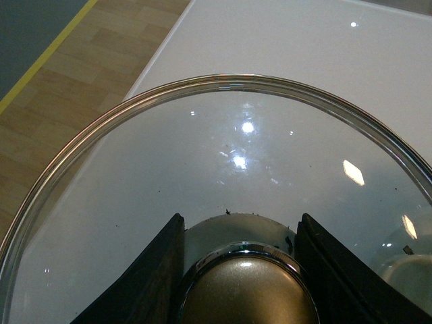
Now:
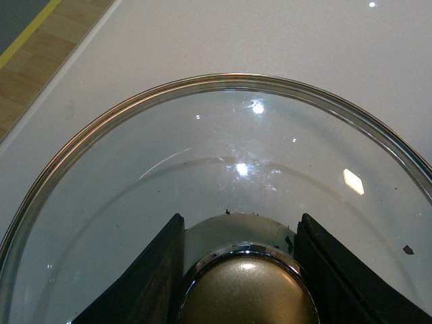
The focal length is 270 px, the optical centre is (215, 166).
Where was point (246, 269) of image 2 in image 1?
moved
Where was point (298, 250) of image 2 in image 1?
on the gripper
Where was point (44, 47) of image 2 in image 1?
[48, 83]
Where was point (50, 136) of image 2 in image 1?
[85, 205]
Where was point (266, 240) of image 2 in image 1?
on the gripper
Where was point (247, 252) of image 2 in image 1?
moved
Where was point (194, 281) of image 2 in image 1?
moved
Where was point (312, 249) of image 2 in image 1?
on the gripper
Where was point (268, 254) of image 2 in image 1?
on the gripper
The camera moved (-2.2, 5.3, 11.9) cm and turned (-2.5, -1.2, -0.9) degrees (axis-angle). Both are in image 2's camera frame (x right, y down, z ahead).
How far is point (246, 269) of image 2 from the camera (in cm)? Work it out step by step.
In image 1: it moved, so can't triangulate
Estimated depth: about 7.7 cm
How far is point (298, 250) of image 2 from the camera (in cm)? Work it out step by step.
In image 1: it moves with the camera, so can't triangulate
Estimated depth: about 9.2 cm
